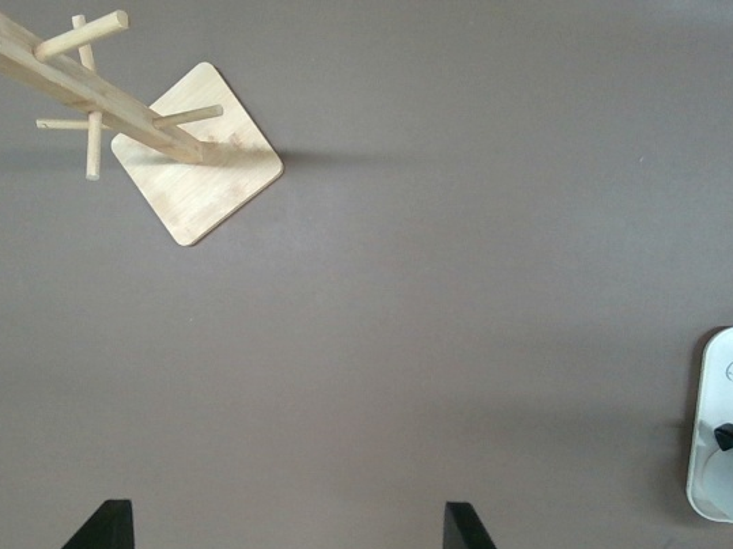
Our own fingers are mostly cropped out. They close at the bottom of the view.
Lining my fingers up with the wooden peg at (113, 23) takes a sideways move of 10.7cm to the left.
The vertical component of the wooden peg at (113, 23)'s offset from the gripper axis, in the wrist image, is 22.4cm up.
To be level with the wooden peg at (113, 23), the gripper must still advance 15.1cm.
